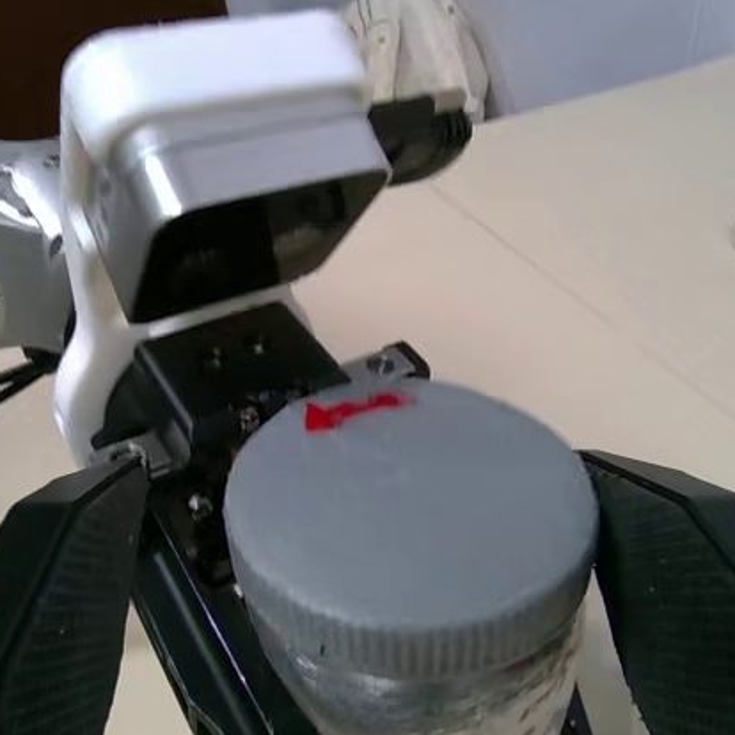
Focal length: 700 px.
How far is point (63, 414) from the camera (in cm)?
15.6
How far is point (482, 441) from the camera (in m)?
0.095
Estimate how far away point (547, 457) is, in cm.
9.2
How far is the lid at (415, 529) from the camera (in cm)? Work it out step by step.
True size ≈ 4.4 cm
Edges: (228, 529), (595, 529)
Apparent size = 595 - 228 = 367 px
Distance = focal length · true size / apparent size = 700 · 4.4 / 367 = 8.4 cm
